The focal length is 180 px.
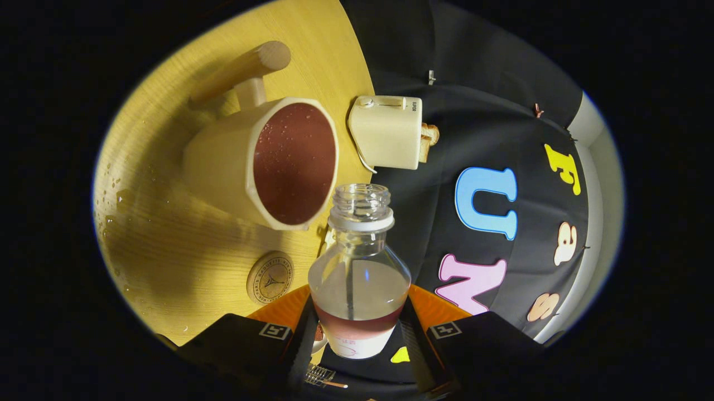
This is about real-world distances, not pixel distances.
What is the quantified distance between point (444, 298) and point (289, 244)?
0.61 metres

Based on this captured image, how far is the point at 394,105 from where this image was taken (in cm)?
32.3

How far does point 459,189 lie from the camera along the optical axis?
2.068 ft

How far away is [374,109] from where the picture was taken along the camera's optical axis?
0.33 m

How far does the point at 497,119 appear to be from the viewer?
0.65m

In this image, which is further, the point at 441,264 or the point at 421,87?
the point at 421,87

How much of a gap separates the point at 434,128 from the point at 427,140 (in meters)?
0.06

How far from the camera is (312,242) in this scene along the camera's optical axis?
1.011 ft

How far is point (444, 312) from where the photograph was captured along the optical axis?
8.4 cm

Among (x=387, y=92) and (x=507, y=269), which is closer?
(x=507, y=269)

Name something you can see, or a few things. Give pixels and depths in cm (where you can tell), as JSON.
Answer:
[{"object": "round coaster", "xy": [269, 277], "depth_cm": 18.9}, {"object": "wooden table", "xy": [167, 245]}, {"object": "uncapped bottle", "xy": [360, 267], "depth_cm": 9.3}, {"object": "cream toaster", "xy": [387, 132], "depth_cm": 34.0}, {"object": "cream cup", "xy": [268, 161]}]

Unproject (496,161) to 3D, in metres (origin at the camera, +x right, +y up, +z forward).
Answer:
(0.595, 0.234, 0.617)

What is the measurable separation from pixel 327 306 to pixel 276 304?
0.04 metres

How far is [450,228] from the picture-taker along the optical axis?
23.95 inches

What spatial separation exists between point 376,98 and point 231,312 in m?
0.50

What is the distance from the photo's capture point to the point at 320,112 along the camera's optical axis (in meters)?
0.09

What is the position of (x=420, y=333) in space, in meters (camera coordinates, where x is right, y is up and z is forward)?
(0.031, -0.075, 0.069)

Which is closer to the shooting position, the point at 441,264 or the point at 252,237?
the point at 252,237
